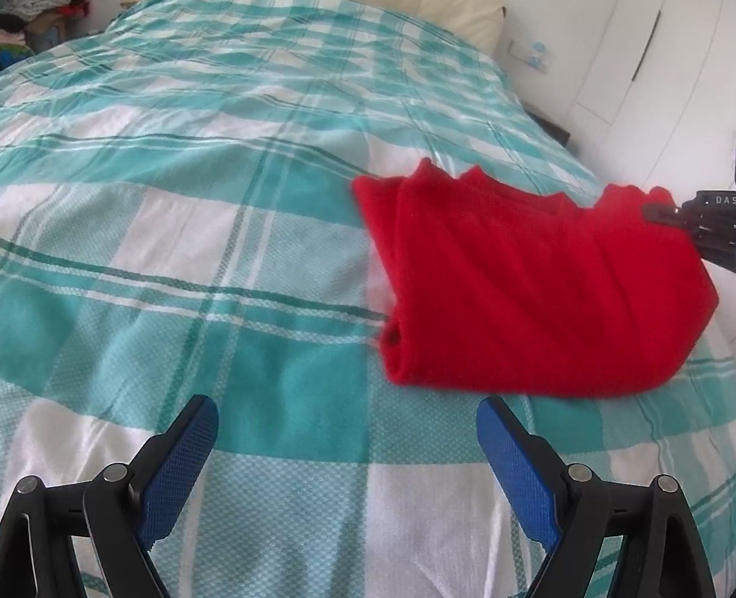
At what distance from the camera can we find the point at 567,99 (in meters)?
1.577

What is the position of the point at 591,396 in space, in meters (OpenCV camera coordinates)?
(0.163, 0.069, 0.210)

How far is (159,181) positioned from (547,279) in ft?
1.062

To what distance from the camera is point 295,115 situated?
1.265ft

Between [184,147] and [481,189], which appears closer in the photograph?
[184,147]

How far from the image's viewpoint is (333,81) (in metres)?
0.569

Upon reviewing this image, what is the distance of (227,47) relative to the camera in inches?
25.79

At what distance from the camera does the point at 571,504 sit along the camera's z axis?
0.206 ft

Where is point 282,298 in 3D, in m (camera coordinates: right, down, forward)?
(-0.051, 0.000, 0.207)

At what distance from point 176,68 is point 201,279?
561 millimetres

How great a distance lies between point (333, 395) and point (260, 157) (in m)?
0.212

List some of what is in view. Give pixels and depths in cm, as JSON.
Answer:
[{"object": "red sweater", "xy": [531, 290], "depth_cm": 25.6}]

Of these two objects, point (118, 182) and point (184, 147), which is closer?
point (118, 182)

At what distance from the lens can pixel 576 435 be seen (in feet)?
0.620

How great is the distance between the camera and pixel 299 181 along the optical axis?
0.887ft

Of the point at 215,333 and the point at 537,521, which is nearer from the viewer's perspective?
the point at 537,521

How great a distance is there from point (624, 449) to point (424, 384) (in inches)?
6.78

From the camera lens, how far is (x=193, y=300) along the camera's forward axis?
0.187 m
